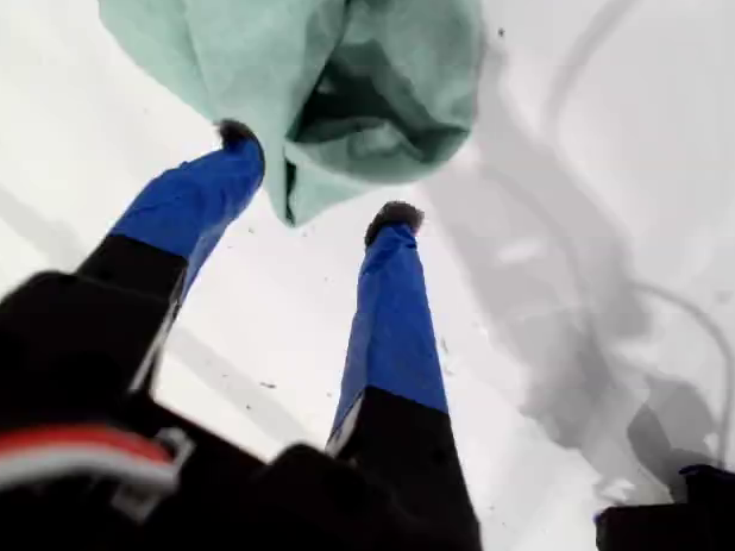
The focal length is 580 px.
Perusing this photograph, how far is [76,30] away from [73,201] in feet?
0.393

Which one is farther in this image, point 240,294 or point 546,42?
point 240,294

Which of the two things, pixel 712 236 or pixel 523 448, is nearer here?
pixel 712 236

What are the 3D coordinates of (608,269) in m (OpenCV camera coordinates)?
(0.112, -0.003, 0.272)

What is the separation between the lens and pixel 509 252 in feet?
0.947

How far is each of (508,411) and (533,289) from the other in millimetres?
78

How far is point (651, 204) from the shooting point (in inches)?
9.93

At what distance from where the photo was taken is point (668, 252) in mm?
258

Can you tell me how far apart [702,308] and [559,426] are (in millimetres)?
98

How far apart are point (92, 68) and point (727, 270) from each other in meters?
0.358

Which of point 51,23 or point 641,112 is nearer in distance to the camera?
point 641,112

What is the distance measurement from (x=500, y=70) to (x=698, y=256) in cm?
11.7

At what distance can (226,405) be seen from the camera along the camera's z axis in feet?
1.416

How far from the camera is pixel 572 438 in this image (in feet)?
1.041

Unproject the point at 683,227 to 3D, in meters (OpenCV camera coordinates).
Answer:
(0.135, -0.020, 0.251)

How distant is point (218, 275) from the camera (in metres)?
0.382

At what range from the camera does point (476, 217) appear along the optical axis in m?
0.288

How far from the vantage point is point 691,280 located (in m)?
0.258

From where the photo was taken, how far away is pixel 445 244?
301 millimetres

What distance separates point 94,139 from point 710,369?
37.5 centimetres

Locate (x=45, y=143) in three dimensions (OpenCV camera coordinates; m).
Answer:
(-0.219, -0.090, 0.402)
